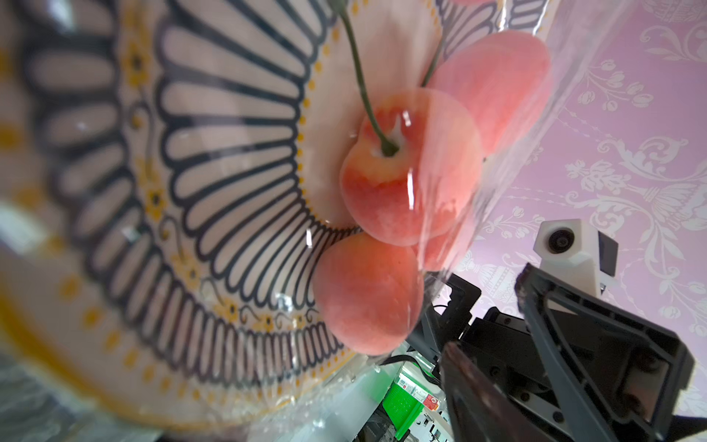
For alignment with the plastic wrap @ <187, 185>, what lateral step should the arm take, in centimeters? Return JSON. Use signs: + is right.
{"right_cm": -3.5}
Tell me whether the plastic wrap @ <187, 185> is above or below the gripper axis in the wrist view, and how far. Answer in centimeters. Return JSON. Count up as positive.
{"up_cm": 7.0}
